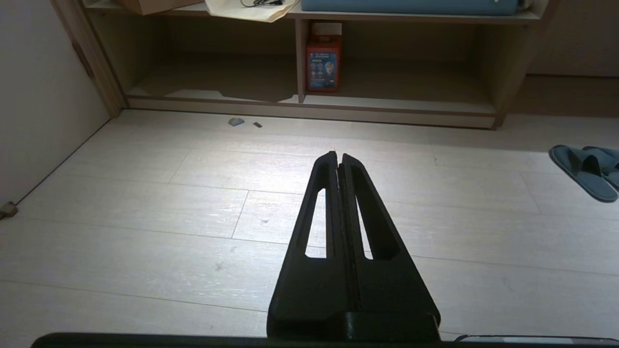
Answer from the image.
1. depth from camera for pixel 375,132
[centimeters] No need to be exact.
129 centimeters
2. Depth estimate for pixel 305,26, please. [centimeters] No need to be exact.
120 centimeters
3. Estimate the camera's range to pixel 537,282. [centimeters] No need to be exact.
80 centimeters
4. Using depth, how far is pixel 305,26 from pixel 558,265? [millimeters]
1122 millimeters
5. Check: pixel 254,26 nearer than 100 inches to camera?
Yep
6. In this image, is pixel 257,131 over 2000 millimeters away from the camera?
Nope
